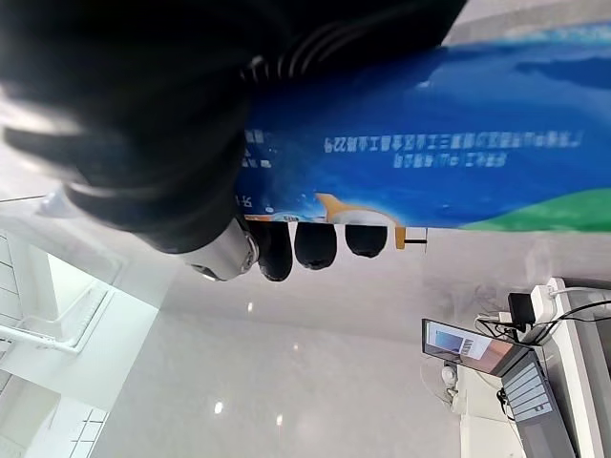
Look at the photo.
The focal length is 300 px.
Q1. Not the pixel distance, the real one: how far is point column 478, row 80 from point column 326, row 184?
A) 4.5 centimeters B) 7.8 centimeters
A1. A) 4.5 centimeters

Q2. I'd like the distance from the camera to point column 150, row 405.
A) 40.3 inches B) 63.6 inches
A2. B) 63.6 inches

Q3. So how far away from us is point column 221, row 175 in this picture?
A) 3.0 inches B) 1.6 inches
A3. A) 3.0 inches

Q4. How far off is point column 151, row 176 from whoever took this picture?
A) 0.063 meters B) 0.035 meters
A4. A) 0.063 meters

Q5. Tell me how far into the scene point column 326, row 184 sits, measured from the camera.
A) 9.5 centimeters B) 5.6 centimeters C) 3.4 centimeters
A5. A) 9.5 centimeters

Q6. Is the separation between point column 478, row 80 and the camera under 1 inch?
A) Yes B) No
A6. B) No

